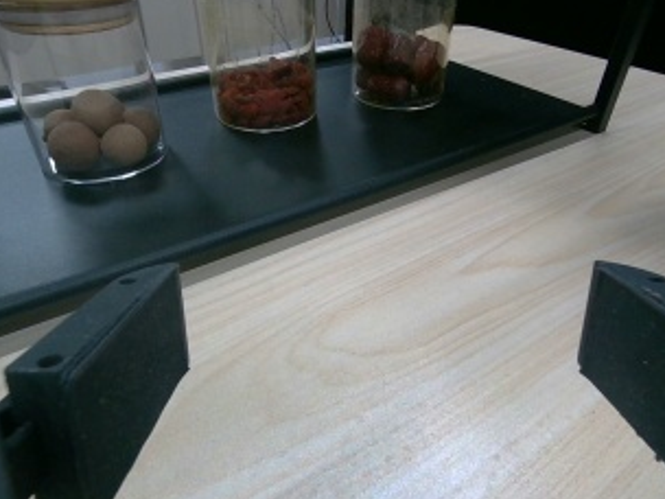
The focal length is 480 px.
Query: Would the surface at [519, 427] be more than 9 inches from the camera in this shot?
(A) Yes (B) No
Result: (B) No
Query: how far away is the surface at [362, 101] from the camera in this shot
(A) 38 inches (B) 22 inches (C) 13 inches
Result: (C) 13 inches
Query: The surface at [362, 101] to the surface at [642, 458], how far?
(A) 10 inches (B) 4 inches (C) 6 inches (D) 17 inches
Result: (A) 10 inches
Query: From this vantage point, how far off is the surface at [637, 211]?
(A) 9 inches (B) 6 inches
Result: (A) 9 inches
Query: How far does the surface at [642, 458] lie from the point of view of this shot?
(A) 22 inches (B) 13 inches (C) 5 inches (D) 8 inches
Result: (C) 5 inches
